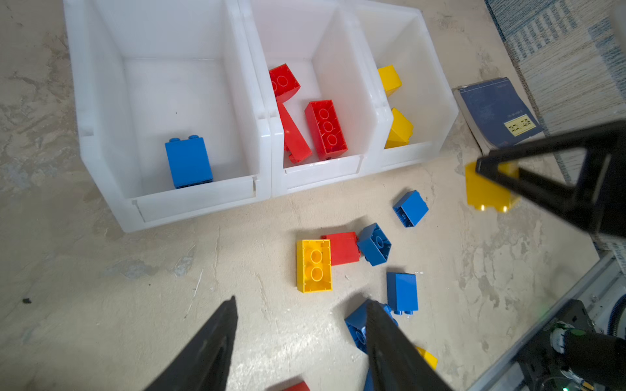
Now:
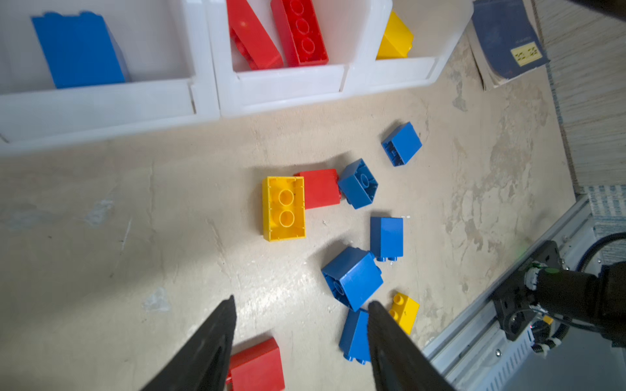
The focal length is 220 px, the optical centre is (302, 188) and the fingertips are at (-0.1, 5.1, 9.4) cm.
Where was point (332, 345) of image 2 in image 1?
out of view
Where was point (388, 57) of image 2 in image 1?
[394, 144]
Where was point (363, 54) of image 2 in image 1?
[374, 147]
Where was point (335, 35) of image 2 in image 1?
[352, 131]
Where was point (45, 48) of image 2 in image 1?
[170, 161]
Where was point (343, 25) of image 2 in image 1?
[358, 126]
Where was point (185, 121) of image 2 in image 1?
[247, 202]
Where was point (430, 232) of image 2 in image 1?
[443, 288]
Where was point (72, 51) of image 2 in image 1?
[184, 162]
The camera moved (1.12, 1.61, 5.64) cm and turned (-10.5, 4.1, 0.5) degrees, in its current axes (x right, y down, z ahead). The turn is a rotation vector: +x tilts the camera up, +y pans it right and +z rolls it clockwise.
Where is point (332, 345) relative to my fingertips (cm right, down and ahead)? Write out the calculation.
Same point in image 1: out of view, so can't triangulate
Estimated depth ≈ 21.2 cm
Right of the camera ≈ 2.9 cm
Down from the camera ≈ 14.2 cm
From the fingertips = (right, down, depth) − fingertips = (2.9, 14.2, 21.2) − (-0.1, 5.1, 9.4) = (3.0, 9.1, 11.8) cm
If I closed now, would that point be between the fingertips? no
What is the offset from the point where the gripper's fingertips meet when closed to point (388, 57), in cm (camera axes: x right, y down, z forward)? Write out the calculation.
Same point in image 1: (394, 144)
Lens distortion: small, but non-square pixels can throw off triangulation
Estimated depth ≈ 23.4 cm
Right of the camera ≈ 9.2 cm
Down from the camera ≈ -13.1 cm
From the fingertips = (right, down, depth) − fingertips = (9.2, -13.1, 23.4) − (-0.1, 5.1, 9.4) = (9.3, -18.2, 14.0) cm
If I closed now, would that point be between the fingertips? no
